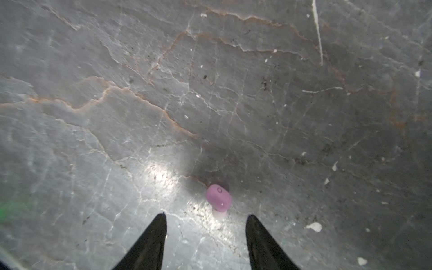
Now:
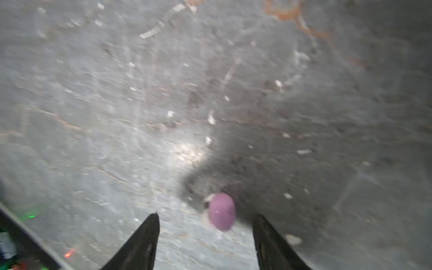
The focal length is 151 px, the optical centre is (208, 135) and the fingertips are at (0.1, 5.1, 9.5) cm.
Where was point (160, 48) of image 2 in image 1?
[314, 105]
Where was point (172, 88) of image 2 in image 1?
[313, 136]
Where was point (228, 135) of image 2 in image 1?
[342, 181]
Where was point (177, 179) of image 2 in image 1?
[288, 206]
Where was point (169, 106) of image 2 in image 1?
[305, 148]
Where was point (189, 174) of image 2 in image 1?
[301, 203]
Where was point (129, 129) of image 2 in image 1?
[257, 154]
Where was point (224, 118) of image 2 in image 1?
[344, 169]
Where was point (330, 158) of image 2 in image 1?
[396, 209]
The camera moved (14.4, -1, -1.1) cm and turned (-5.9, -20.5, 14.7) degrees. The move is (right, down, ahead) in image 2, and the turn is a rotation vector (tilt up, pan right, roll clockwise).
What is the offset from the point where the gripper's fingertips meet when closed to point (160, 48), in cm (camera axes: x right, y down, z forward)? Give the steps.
In image 1: (314, 105)
Lens distortion: small
Corrected for the turn = (314, 105) rotated by (5.9, 20.5, -14.7) degrees = (414, 23)
Parallax in x = 414 − 160 = 254 px
Pixels from centre = 414 − 208 = 206 px
Depth = (focal length × move right − pixels from centre × move ahead) / parallax = (151 × 14.4 − 206 × (-1.1)) / 254 = (2174.4 − (-226.6)) / 254 = 2401 / 254 = 9.5 cm
Right of the camera ≈ -3.0 cm
Down from the camera ≈ -5.1 cm
Offset = (right, down, depth) − fingertips = (-3.0, -5.1, 9.5) − (0.1, 5.1, 9.5) = (-3.1, -10.2, 0.0) cm
Between the fingers? no
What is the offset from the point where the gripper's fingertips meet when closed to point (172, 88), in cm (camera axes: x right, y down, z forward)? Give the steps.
In image 1: (313, 136)
Lens distortion: small
Corrected for the turn = (313, 136) rotated by (5.9, 20.5, -14.7) degrees = (421, 69)
Parallax in x = 421 − 172 = 249 px
Pixels from centre = 421 − 208 = 213 px
Depth = (focal length × move right − pixels from centre × move ahead) / parallax = (151 × 14.4 − 213 × (-1.1)) / 249 = (2174.4 − (-234.3)) / 249 = 2408.7 / 249 = 9.7 cm
Right of the camera ≈ -2.3 cm
Down from the camera ≈ -2.8 cm
Offset = (right, down, depth) − fingertips = (-2.3, -2.8, 9.7) − (0.1, 5.1, 9.5) = (-2.4, -7.9, 0.2) cm
Between the fingers? no
